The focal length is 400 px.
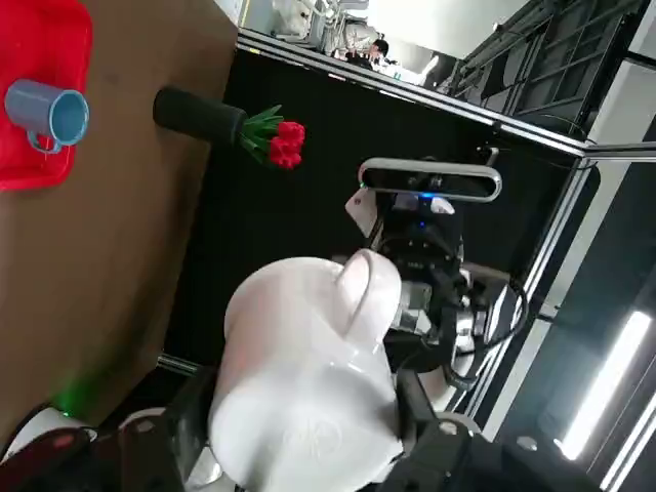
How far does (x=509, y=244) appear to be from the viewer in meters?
1.300

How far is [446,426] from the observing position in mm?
102

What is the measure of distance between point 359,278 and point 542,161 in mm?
1284

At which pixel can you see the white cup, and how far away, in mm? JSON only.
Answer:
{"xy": [301, 378], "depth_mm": 124}

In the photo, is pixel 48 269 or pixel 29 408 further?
pixel 29 408

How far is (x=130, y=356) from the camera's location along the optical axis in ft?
3.929

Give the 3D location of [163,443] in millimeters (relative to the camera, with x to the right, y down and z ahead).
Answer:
(-40, 46, 94)

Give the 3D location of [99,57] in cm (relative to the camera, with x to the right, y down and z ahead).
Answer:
(-38.8, -32.7, 66.5)

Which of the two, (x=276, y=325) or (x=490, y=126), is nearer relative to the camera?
(x=276, y=325)

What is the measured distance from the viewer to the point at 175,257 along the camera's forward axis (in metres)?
1.322

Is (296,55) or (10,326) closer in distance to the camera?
(10,326)

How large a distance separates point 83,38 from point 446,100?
95.2 cm

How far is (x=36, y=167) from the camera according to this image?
597mm

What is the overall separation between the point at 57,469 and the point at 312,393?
0.067 meters

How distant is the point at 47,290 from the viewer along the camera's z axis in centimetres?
72.3

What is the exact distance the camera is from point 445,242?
0.269 m

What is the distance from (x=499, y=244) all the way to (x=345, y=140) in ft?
1.984

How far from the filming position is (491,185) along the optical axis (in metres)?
0.265
